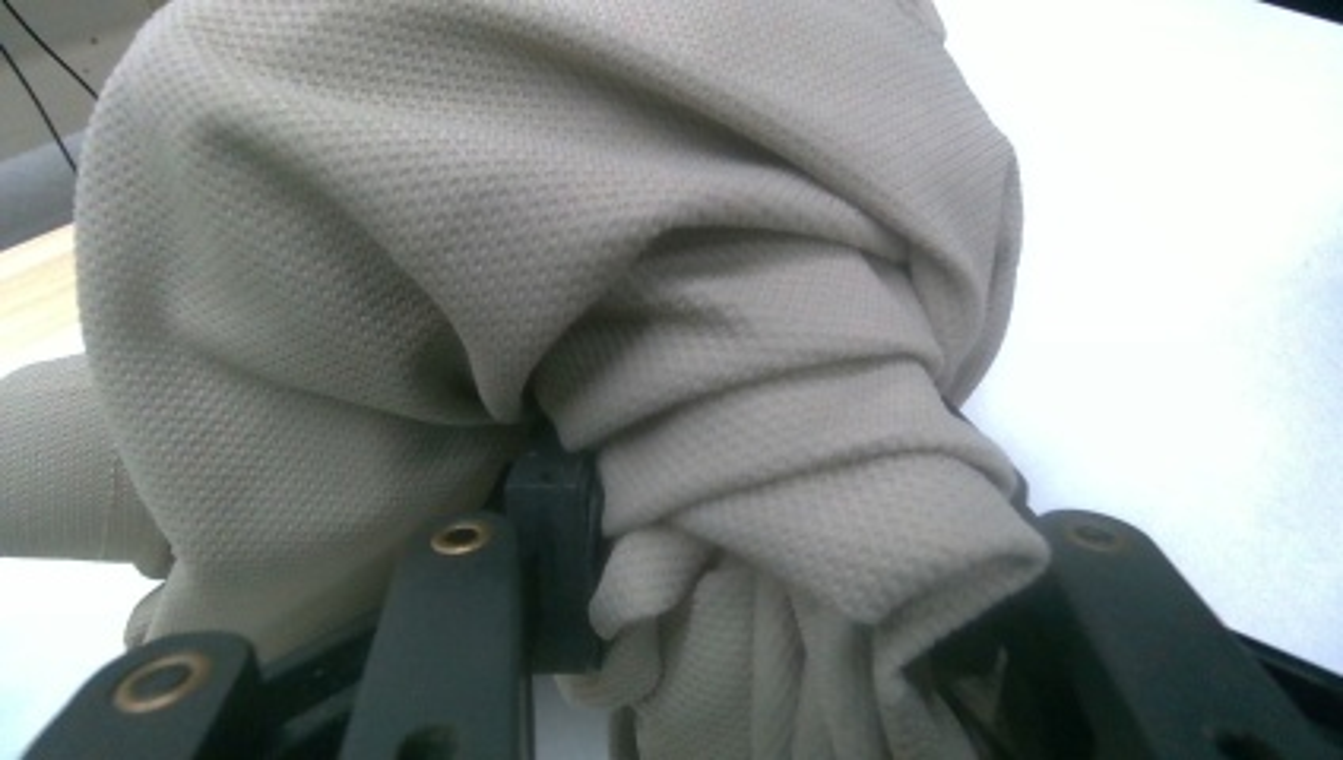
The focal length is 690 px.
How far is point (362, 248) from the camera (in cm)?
6.7
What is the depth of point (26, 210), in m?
1.119
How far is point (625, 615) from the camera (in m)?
0.077
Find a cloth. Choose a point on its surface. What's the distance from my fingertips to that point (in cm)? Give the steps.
Where the fingertips would meet: pixel (730, 426), depth ≈ 11.4 cm
Cloth: pixel (631, 216), depth ≈ 6.4 cm
Ahead = object depth − fingertip depth = 6.4 − 11.4 = -5.0 cm
Right of the fingertips ≈ -1.3 cm
Down from the fingertips ≈ -2.3 cm
Straight-line distance = √(ahead² + right² + down²) = √((-5.0)² + (-1.3)² + (-2.3)²) = 5.7 cm
